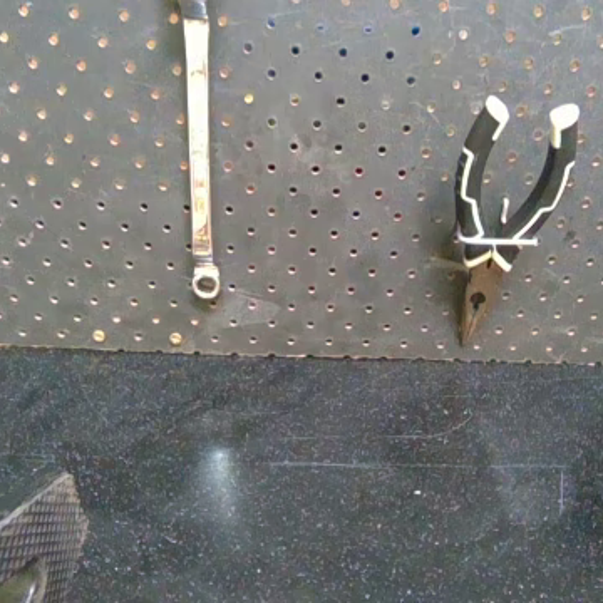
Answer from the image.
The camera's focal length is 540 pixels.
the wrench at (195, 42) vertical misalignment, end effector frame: Up: 7.0cm
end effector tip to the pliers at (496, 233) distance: 26.5cm
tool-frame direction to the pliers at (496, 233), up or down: Down
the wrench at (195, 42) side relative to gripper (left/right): Left
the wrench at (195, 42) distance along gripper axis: 24.6cm
